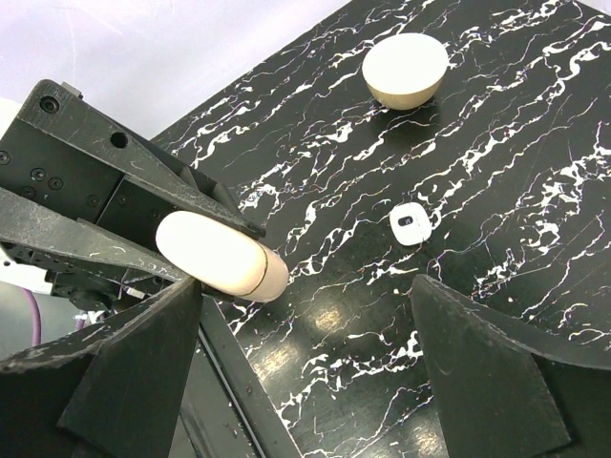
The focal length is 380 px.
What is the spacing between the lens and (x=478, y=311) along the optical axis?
100 mm

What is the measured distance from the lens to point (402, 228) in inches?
18.08

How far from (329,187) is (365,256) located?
0.117 m

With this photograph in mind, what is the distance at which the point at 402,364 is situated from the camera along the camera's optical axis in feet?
1.368

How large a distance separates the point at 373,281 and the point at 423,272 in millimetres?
61

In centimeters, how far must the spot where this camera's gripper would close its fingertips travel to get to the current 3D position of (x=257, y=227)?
3.3

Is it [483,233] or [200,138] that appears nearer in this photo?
[483,233]

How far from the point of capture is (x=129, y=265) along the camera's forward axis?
162mm

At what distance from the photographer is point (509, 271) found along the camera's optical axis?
430 mm

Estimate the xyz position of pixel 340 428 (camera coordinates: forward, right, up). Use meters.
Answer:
(0.406, 0.034, -0.214)

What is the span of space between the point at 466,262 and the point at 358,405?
0.207 m

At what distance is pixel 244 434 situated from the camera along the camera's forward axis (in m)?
0.426

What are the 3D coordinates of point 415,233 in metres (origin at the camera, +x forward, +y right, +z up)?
(0.454, 0.129, 0.000)

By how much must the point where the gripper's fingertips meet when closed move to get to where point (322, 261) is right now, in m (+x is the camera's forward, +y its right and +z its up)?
(0.341, 0.019, -0.018)

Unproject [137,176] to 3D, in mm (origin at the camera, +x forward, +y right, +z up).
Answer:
(170, -78, 26)

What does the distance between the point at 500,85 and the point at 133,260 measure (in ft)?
1.847

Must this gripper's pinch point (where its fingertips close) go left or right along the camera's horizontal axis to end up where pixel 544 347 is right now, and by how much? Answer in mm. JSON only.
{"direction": "right", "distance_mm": 49}

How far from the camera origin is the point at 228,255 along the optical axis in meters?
0.135

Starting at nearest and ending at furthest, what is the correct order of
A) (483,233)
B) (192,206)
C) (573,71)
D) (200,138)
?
(192,206) → (483,233) → (573,71) → (200,138)

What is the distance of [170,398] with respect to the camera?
4.48 inches

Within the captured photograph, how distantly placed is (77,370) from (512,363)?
0.276 ft

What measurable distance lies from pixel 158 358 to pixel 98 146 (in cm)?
11.4

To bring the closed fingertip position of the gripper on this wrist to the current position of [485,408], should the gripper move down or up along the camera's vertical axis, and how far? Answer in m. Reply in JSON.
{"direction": "down", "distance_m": 0.021}

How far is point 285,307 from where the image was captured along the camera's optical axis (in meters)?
0.477

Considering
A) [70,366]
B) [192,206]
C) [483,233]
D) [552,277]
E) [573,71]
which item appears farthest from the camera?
[573,71]

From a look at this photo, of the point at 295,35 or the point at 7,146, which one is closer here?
the point at 7,146

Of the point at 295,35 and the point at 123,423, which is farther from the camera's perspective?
the point at 295,35
